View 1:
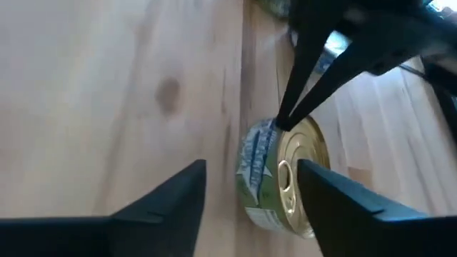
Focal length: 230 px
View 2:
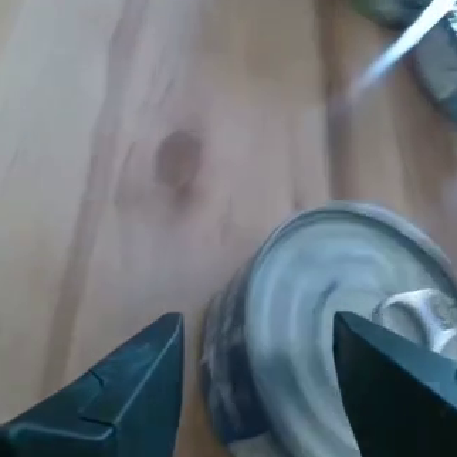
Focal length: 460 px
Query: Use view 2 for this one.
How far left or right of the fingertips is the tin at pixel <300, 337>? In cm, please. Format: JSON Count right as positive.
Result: {"right_cm": 0.9}
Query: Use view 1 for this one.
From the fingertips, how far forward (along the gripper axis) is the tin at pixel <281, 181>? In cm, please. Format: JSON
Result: {"answer_cm": 2.1}
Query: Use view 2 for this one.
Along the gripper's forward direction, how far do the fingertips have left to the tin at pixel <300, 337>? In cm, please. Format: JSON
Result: {"answer_cm": 0.7}
